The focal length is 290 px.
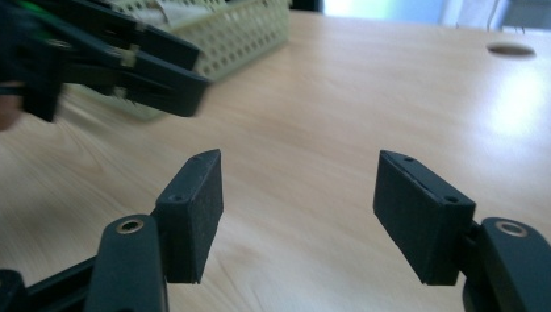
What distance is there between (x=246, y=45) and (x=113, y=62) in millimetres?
270

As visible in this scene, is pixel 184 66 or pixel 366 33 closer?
pixel 184 66

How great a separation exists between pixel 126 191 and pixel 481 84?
0.36 meters

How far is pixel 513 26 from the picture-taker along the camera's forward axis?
1492mm

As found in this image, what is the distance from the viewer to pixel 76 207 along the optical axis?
0.690 ft

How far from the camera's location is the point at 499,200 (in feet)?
0.60

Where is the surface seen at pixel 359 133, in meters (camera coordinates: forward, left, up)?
(0.251, -0.074, 0.020)

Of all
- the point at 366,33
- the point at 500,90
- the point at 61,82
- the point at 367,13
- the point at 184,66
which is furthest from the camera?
the point at 367,13

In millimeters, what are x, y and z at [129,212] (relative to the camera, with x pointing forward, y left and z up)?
(201, 103, -40)

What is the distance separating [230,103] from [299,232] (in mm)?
183

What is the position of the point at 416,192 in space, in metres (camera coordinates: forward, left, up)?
(0.079, -0.039, -0.010)

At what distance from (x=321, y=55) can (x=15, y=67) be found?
1.141ft

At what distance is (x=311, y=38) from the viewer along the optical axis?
1.511 feet

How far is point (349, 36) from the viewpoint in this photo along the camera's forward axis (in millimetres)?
457

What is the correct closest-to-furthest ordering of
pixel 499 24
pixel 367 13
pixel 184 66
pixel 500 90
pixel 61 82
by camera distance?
pixel 61 82
pixel 184 66
pixel 500 90
pixel 499 24
pixel 367 13

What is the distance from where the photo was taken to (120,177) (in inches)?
9.15

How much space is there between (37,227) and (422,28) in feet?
1.78

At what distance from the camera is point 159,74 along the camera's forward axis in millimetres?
143

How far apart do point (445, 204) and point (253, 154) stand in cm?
18.3

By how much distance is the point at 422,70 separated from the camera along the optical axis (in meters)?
0.34

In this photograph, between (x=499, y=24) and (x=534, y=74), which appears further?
(x=499, y=24)

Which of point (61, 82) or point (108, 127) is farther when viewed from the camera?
point (108, 127)

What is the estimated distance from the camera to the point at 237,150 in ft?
0.81
